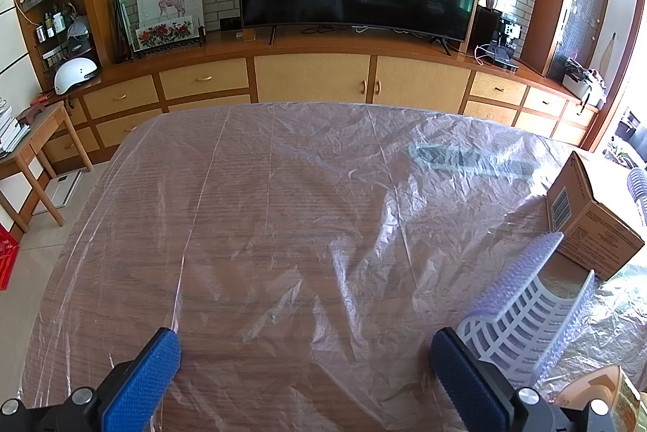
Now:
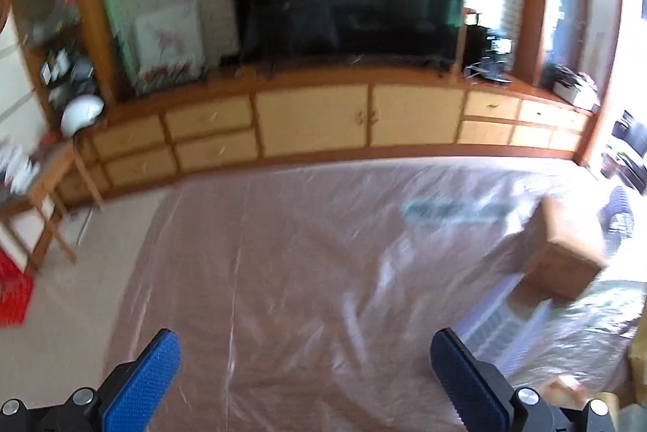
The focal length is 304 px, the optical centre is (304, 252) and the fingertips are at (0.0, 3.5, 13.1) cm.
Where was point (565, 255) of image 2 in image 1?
[606, 220]
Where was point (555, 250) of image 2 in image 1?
[595, 214]
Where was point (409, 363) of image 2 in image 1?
[416, 341]
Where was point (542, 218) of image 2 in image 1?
[574, 176]
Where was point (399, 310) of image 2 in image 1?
[404, 269]
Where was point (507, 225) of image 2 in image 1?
[530, 185]
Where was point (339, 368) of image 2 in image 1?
[321, 343]
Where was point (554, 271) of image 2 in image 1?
[591, 240]
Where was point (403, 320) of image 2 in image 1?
[409, 282]
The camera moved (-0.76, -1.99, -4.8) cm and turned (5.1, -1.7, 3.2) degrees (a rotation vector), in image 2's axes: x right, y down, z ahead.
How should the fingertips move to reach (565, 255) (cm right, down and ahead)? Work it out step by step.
In image 1: (606, 220)
Lens distortion: too large to triangulate
Estimated depth ≈ 15.5 cm
Right of the camera ≈ 18.4 cm
Down from the camera ≈ 0.2 cm
Offset = (right, down, depth) − fingertips = (18.4, 0.2, 15.5) − (0.0, 3.5, 13.1) = (18.4, -3.3, 2.4) cm
Is that point where the fingertips would close? no
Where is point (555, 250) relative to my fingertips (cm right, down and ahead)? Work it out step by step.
In image 1: (595, 214)
Lens distortion: too large to triangulate
Estimated depth ≈ 15.8 cm
Right of the camera ≈ 17.6 cm
Down from the camera ≈ -0.1 cm
Offset = (right, down, depth) − fingertips = (17.6, -0.1, 15.8) − (0.0, 3.5, 13.1) = (17.6, -3.6, 2.7) cm
Is that point where the fingertips would close? no
